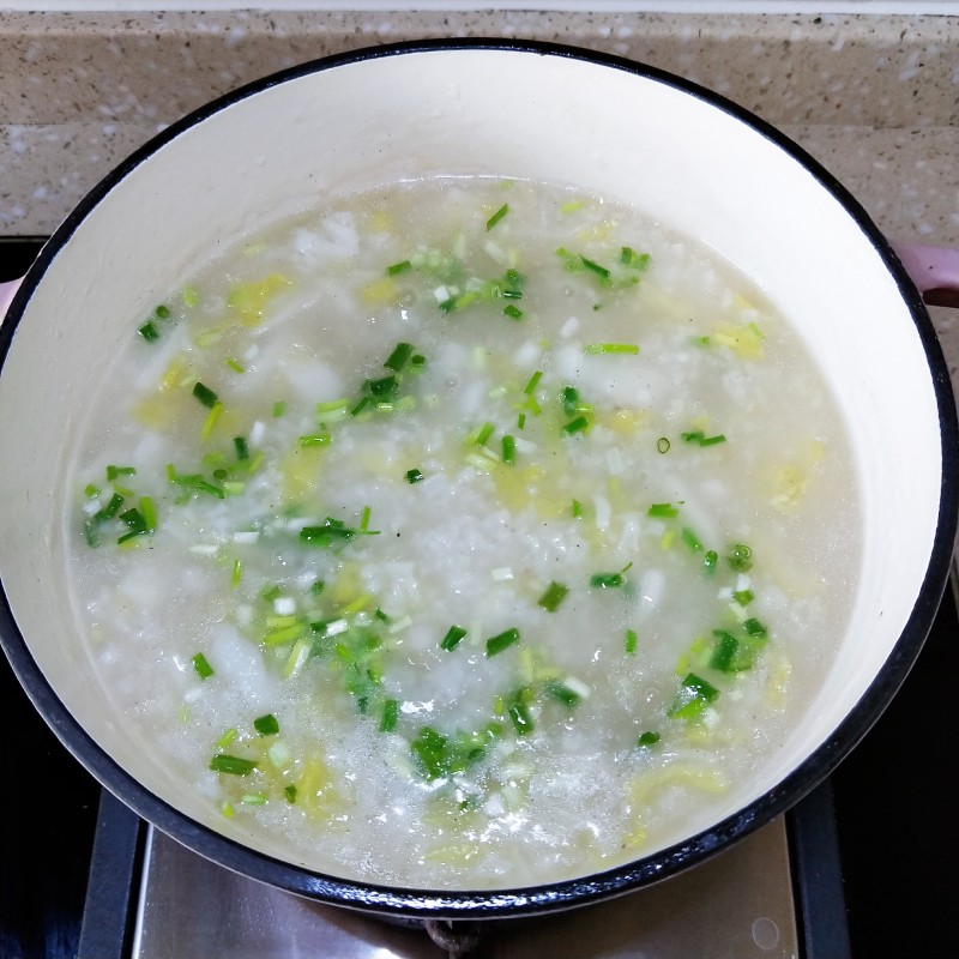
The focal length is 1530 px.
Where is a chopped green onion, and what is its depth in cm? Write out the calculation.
Location: (610, 349)
Endpoints: (583, 349), (638, 348)
Apparent size = √((638 − 583)² + (349 − 348)²) = 55 px
True size ≈ 1.7 cm
Distance = focal length × true size / apparent size = 1530 × 1.7 / 55 = 47.3 cm
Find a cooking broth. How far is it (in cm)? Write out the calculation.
Location: (462, 532)
Endpoints: (72, 538), (857, 526)
Apparent size = √((857 − 72)² + (538 − 526)²) = 785 px
True size ≈ 22.0 cm
Distance = focal length × true size / apparent size = 1530 × 22.0 / 785 = 42.9 cm
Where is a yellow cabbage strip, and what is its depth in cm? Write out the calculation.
Location: (255, 297)
Endpoints: (235, 312), (283, 276)
Apparent size = √((283 − 235)² + (312 − 276)²) = 60 px
True size ≈ 1.8 cm
Distance = focal length × true size / apparent size = 1530 × 1.8 / 60 = 45.9 cm
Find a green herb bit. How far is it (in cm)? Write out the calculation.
Location: (327, 534)
Endpoints: (300, 536), (356, 530)
Apparent size = √((356 − 300)² + (536 − 530)²) = 56 px
True size ≈ 1.6 cm
Distance = focal length × true size / apparent size = 1530 × 1.6 / 56 = 43.7 cm
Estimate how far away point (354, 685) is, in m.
0.41
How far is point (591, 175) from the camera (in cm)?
48.1
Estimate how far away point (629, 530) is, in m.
0.43
